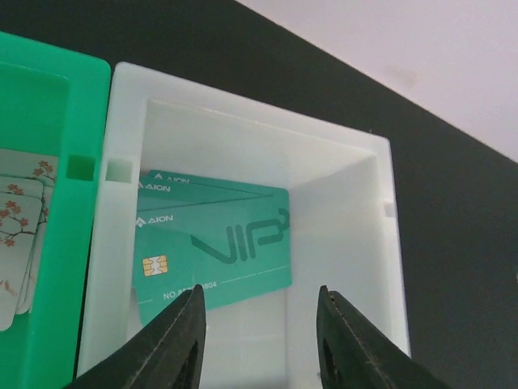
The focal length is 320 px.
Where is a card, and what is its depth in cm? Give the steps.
Location: (229, 247)
Endpoints: (206, 204), (220, 306)
Size in pixels = sqrt((220 - 206)^2 + (306 - 204)^2) = 103 px
Actual size ≈ 5.4 cm
Depth = focal length * actual size / size in pixels = 320 * 5.4 / 103 = 16.8 cm
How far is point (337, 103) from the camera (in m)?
0.25
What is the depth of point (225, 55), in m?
0.21
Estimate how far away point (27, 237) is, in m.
0.13
